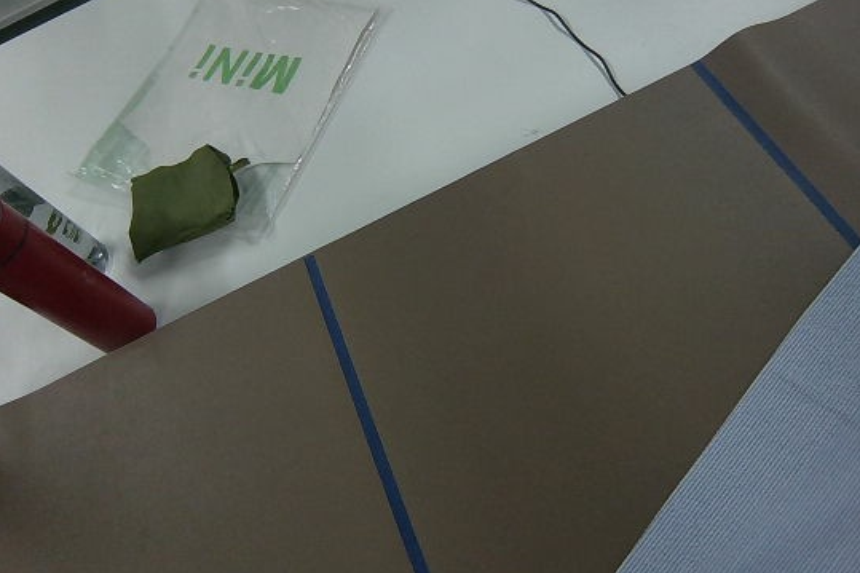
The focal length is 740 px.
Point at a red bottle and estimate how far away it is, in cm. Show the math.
Position in the image: (15, 257)
Edges: (30, 309), (70, 253)
Span in the image = sqrt((70 - 30)^2 + (309 - 253)^2) = 69 px
Real span: about 6.1 cm
Distance from the camera = focal length * real span / span in the image = 740 * 6.1 / 69 = 65.4 cm
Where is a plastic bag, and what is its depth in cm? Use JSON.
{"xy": [249, 82], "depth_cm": 96.1}
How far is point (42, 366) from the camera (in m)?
0.795
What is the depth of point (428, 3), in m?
0.965
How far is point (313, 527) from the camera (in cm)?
55.4
